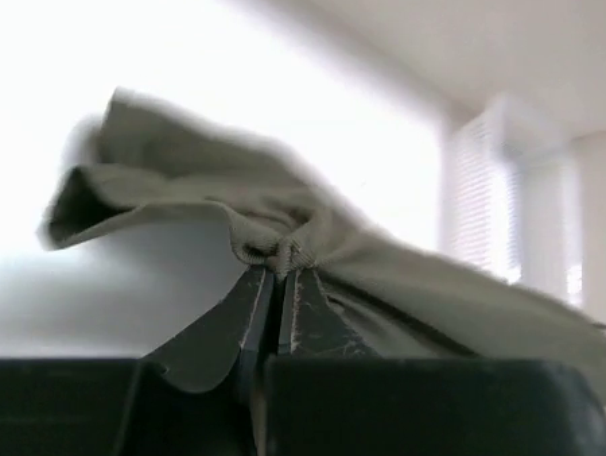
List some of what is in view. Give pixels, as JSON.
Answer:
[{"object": "fabric", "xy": [393, 274]}]

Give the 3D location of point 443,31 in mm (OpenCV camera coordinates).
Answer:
(198, -275, 732)

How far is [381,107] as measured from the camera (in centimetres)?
81.4

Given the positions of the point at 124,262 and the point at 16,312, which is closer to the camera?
the point at 16,312

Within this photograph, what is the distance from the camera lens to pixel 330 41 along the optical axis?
76.3cm

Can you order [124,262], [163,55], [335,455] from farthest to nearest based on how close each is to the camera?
1. [163,55]
2. [124,262]
3. [335,455]

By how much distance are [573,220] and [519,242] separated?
0.101 metres

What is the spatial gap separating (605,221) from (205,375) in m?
1.010

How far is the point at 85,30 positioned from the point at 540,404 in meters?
0.603

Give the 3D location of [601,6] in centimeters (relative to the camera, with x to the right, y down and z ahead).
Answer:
(36.9, -27.4, 64.0)

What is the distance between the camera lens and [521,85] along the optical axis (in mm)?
836

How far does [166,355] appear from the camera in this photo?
0.081 metres

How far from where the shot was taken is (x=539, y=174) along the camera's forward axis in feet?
3.329

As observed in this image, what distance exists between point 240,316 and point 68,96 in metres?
0.501

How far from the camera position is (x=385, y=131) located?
2.671 ft

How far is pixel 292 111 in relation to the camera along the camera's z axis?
70.3 cm

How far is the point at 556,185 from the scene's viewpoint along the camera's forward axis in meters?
0.985

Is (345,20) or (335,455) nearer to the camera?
(335,455)
